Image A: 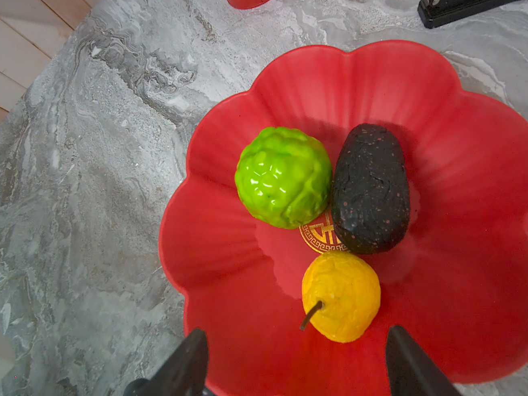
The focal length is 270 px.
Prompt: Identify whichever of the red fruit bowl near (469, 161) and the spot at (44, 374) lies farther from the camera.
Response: The spot at (44, 374), I'd say.

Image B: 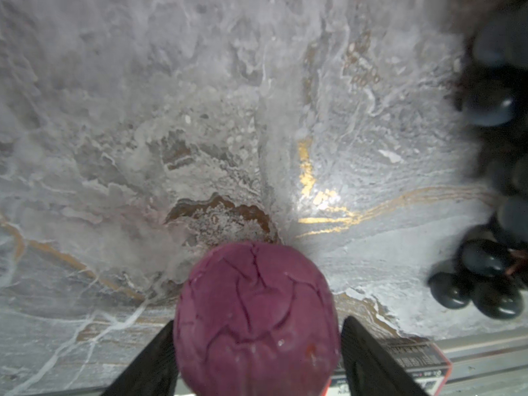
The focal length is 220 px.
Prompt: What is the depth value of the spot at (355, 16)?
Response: 7.5 cm.

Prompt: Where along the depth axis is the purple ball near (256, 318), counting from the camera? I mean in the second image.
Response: It's 6.3 cm away.

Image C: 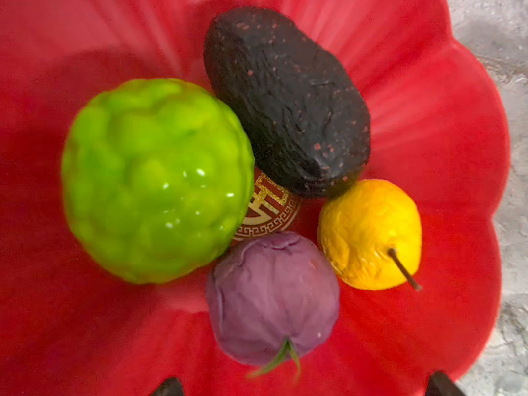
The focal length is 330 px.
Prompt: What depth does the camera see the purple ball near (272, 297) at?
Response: About 12.1 cm from the camera.

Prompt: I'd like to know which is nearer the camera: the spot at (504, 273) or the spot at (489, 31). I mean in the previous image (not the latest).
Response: the spot at (489, 31)

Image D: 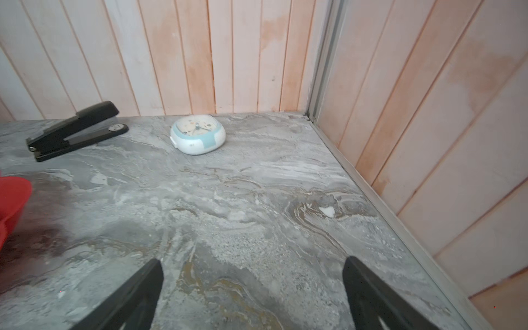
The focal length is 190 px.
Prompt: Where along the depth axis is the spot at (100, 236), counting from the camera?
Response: 21.7 cm from the camera.

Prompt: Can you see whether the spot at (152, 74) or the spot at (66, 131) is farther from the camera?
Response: The spot at (152, 74) is further.

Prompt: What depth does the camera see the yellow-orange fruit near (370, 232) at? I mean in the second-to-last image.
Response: Approximately 13.3 cm.

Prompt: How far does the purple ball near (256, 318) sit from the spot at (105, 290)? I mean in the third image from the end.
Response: Close to 7.6 cm.

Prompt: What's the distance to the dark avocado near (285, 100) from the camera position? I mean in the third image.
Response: The dark avocado near (285, 100) sits about 12.7 cm away.

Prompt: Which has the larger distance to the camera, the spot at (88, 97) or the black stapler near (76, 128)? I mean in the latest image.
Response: The more distant is the spot at (88, 97).

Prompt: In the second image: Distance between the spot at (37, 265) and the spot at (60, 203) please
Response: ~2.9 cm

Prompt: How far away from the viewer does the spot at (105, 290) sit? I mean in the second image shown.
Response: Estimated at 9.7 cm.

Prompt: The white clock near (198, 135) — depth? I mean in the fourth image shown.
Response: 33.0 cm from the camera.

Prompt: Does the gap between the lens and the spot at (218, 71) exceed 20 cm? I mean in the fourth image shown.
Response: Yep

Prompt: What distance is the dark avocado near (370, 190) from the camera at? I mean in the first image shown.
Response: About 16.1 cm.

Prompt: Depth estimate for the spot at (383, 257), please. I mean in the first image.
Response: 19.5 cm.

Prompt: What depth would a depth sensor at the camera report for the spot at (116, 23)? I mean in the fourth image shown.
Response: Estimated at 36.2 cm.

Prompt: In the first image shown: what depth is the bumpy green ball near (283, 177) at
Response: Its depth is about 17.6 cm.

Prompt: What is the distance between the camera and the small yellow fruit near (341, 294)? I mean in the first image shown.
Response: Roughly 15.0 cm.

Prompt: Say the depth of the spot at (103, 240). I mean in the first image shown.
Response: Around 31.6 cm.

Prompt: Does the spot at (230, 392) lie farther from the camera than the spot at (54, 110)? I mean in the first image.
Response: Nope

